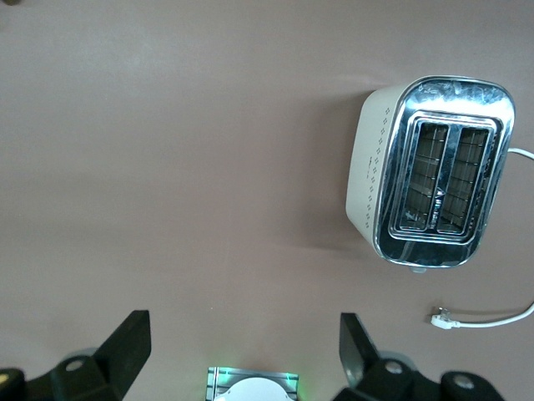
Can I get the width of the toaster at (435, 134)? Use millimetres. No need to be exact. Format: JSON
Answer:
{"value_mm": 211}
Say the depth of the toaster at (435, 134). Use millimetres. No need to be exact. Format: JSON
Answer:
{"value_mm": 418}
